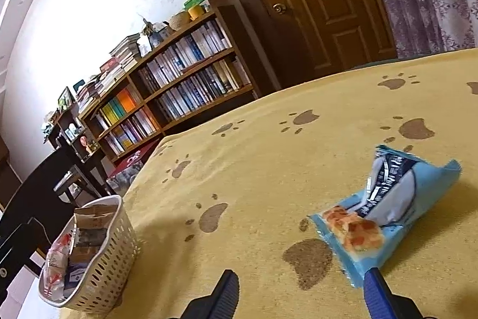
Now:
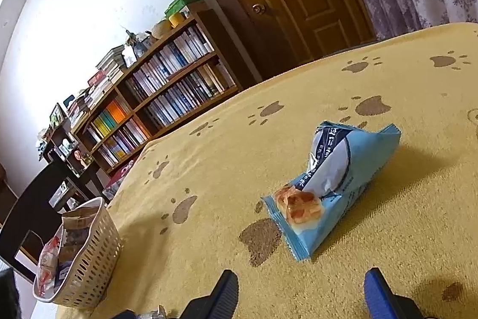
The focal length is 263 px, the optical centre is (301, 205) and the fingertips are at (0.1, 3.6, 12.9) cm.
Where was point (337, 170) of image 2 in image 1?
[403, 201]
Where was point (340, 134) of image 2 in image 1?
[405, 164]
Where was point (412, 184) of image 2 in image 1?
[462, 218]
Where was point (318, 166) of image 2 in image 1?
[382, 195]
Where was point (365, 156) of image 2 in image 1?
[428, 189]
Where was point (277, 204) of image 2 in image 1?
[332, 227]
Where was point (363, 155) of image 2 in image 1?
[427, 188]
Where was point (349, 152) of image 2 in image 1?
[415, 185]
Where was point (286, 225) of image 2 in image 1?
[341, 250]
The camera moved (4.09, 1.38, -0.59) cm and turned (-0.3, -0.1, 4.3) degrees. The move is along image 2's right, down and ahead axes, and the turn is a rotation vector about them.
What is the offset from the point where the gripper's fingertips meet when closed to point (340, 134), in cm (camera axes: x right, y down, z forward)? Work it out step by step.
In image 1: (405, 164)
Lens distortion: too large to triangulate
Estimated depth ≈ 16.7 cm
Right of the camera ≈ 2.5 cm
Down from the camera ≈ -4.7 cm
From the fingertips = (right, down, depth) - fingertips = (2.5, -4.7, 16.7) - (0.1, 3.6, 12.9) = (2.4, -8.3, 3.8) cm
Would the fingertips close on that exact spot? no
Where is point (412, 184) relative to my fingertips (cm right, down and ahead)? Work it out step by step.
In image 1: (462, 218)
Lens distortion: too large to triangulate
Estimated depth ≈ 17.3 cm
Right of the camera ≈ 7.8 cm
Down from the camera ≈ -1.5 cm
From the fingertips = (right, down, depth) - fingertips = (7.8, -1.5, 17.3) - (0.1, 3.6, 12.9) = (7.7, -5.1, 4.4) cm
Would the fingertips close on that exact spot? no
